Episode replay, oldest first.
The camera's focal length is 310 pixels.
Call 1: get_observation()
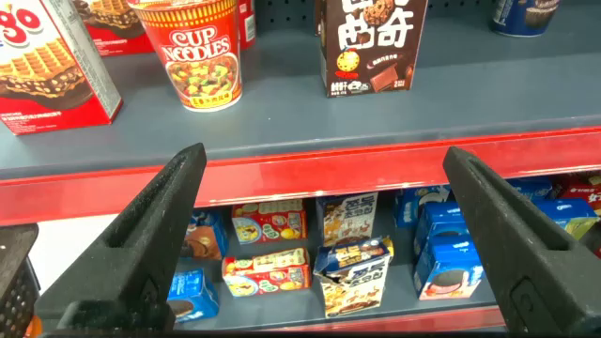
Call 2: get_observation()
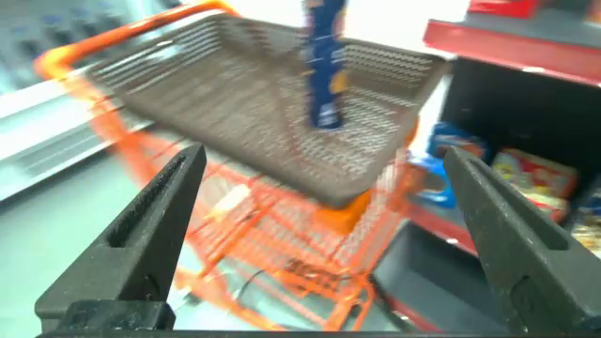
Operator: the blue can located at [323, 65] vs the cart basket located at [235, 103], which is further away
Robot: cart basket
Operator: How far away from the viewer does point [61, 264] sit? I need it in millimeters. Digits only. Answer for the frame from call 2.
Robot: 1201
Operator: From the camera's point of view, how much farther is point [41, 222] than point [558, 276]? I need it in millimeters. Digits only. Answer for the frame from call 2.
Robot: 1247
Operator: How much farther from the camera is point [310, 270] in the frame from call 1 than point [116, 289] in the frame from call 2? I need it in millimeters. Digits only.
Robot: 511
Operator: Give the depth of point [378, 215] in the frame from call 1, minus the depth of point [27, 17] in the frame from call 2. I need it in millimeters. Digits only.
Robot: -485
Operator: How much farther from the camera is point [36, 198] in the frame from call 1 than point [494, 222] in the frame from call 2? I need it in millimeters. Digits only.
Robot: 177
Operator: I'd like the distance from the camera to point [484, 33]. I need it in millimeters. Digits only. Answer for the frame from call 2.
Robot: 451
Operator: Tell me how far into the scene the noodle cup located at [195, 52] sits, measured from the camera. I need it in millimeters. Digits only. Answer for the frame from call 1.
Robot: 269
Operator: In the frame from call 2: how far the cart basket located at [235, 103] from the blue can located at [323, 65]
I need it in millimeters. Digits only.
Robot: 208
